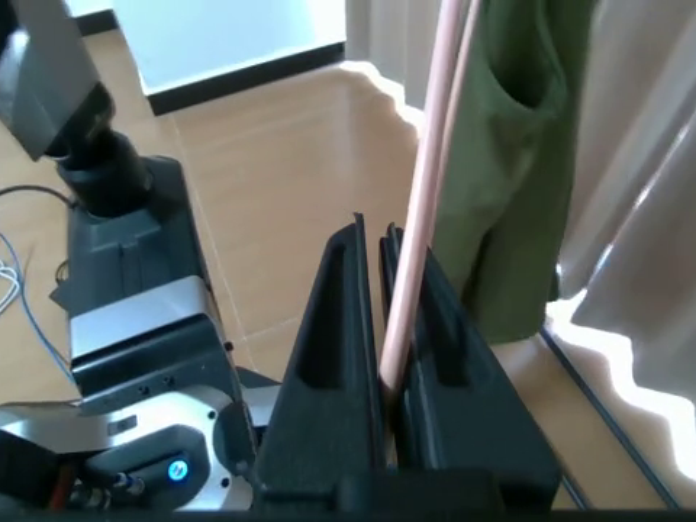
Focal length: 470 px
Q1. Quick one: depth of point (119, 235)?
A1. I'd say 53.2 cm.

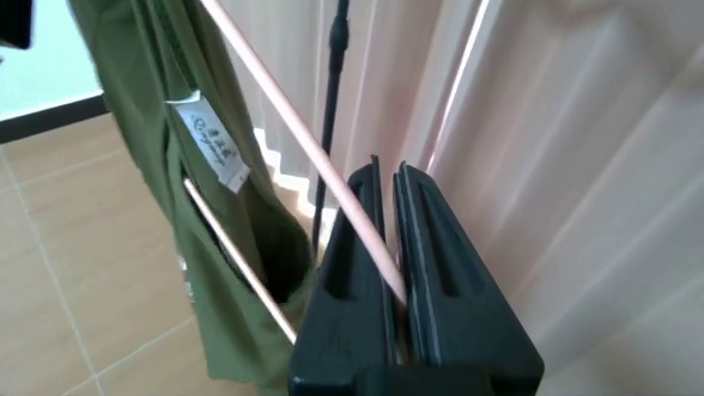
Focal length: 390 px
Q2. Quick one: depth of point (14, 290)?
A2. I'd say 115.7 cm.

